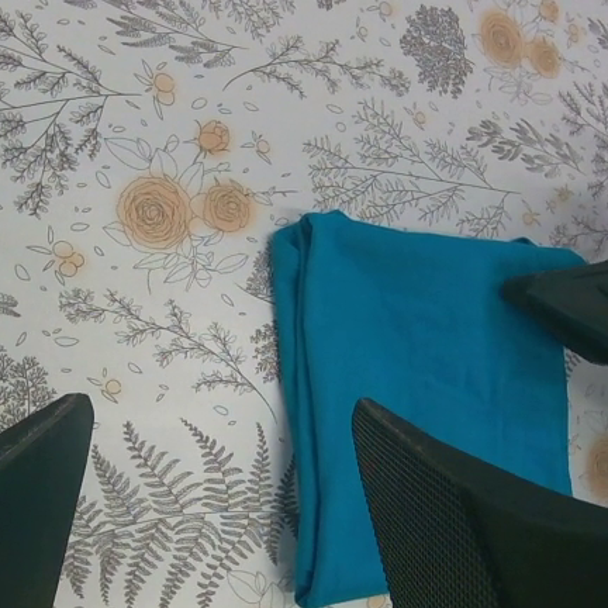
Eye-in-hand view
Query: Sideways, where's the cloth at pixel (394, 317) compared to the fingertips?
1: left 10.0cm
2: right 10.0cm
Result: 2
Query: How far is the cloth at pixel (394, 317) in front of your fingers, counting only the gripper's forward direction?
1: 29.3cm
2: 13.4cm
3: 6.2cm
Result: 2
